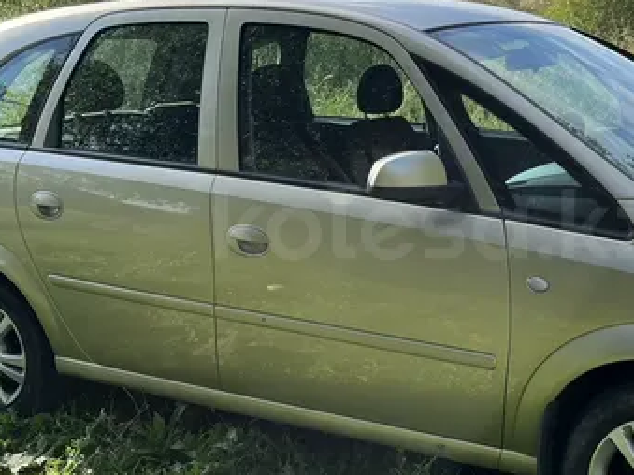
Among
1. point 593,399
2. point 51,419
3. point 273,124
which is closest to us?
point 593,399

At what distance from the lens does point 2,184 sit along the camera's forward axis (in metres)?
4.41

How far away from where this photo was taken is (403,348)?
3336 millimetres

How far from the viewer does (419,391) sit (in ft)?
11.0

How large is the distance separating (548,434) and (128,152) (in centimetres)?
200

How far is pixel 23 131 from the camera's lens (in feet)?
14.6

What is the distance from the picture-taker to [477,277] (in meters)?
3.14

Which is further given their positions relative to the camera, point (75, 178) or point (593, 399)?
point (75, 178)

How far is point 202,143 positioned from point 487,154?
3.72 feet

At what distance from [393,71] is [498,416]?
1.32 m

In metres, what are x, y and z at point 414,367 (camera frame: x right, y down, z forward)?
(0.33, 0.43, 3.33)

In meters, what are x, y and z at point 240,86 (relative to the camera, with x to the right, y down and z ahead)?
(-0.28, -0.56, 3.80)

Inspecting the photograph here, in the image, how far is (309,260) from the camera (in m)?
3.51

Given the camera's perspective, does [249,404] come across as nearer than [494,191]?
No

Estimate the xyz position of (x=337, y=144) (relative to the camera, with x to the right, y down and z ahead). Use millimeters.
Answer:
(77, -335, 3637)

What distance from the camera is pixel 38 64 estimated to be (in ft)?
14.8

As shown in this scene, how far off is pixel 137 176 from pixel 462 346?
1.50m

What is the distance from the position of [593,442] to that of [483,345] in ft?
1.49

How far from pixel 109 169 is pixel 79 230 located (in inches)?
11.1

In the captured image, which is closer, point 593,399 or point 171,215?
point 593,399

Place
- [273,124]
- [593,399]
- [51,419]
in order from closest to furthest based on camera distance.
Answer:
[593,399]
[273,124]
[51,419]

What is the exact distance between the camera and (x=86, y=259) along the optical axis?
163 inches

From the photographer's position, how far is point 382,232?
3332 mm
